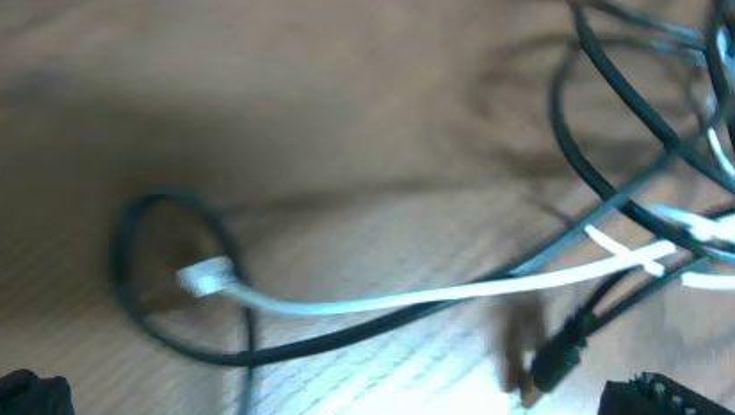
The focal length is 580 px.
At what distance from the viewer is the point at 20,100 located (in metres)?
0.192

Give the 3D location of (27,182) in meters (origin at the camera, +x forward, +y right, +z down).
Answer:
(0.189, -0.115, -0.008)

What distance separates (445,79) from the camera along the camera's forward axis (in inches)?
9.02

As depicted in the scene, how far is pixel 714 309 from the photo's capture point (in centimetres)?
24.3

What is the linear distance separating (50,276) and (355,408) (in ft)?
0.370

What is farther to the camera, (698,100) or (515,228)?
(698,100)

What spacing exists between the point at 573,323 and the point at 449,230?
0.061m

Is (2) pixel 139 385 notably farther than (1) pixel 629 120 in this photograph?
No

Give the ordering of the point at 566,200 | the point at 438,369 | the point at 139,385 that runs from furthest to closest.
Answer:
the point at 566,200
the point at 438,369
the point at 139,385

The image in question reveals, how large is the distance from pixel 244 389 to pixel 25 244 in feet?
0.288

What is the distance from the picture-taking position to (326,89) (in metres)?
0.217

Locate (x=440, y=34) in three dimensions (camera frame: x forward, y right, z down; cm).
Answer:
(23.1, 2.9, -6.9)

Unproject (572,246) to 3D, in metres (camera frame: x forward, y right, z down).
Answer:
(0.232, 0.080, 0.015)

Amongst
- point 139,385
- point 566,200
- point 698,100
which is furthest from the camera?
point 698,100

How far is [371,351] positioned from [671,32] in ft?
0.622

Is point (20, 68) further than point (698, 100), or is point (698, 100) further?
point (698, 100)

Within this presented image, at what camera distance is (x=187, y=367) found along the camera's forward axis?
0.634ft

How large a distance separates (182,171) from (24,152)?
0.053 metres

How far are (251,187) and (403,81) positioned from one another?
7.2 centimetres

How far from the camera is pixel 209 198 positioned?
0.202 metres

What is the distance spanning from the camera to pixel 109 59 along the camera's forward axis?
0.200 metres

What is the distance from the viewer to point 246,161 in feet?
0.679

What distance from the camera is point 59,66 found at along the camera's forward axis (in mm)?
196
